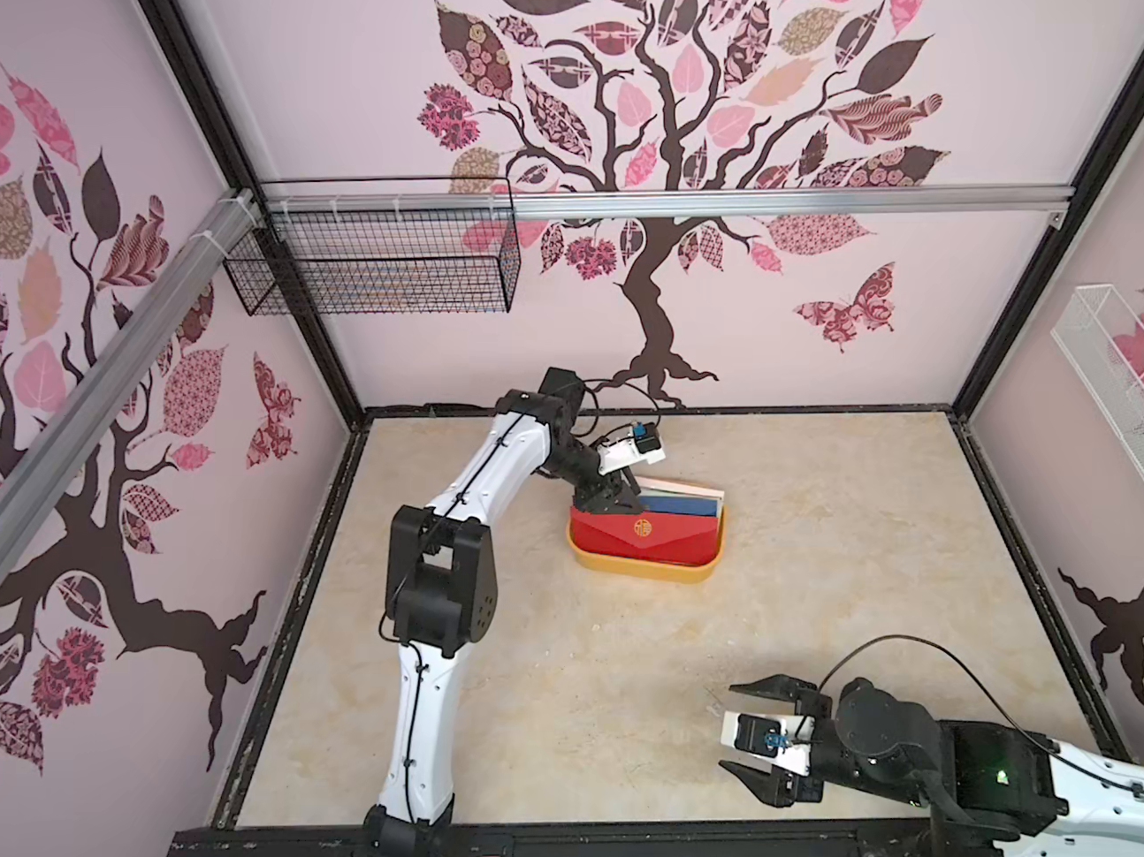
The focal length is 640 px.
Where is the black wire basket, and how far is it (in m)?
(278, 269), 1.001 m
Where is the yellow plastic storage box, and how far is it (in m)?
(601, 562), 0.964 m
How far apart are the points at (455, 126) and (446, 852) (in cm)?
91.3
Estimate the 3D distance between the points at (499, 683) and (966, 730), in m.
0.60
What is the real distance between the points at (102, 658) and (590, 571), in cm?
59.3
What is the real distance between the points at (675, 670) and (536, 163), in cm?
76.1
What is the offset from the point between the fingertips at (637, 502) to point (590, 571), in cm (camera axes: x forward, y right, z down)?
4.9, -7.4, 11.0
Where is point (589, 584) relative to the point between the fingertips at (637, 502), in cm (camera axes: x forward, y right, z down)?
5.1, -7.5, 13.1
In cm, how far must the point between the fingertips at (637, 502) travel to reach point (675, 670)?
24.6
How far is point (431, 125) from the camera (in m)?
0.90
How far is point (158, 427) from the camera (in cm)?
76.6
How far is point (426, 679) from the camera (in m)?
0.62
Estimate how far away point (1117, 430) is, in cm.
83.2
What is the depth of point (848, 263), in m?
1.05
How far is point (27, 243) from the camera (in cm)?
59.9
